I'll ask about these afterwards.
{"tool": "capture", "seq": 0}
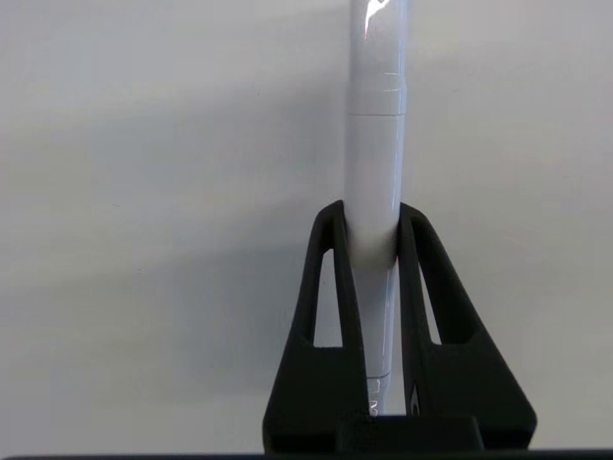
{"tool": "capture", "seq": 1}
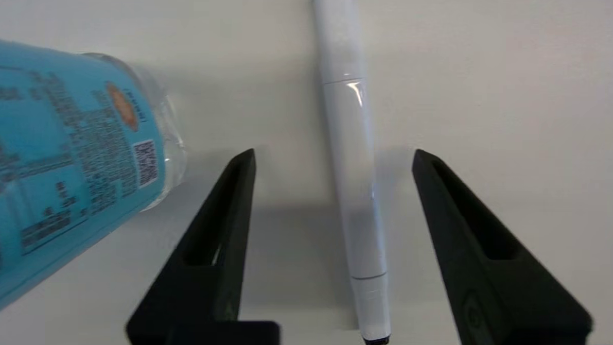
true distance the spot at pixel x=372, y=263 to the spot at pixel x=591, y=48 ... 132 millimetres
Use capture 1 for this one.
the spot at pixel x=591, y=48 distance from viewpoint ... 139 millimetres
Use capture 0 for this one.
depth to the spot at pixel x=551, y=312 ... 157 millimetres
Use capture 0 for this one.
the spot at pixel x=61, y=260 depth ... 166 millimetres
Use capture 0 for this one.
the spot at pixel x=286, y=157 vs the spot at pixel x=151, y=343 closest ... The spot at pixel x=286, y=157
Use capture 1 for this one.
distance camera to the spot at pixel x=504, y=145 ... 147 millimetres
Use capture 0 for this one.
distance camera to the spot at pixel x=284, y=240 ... 158 millimetres
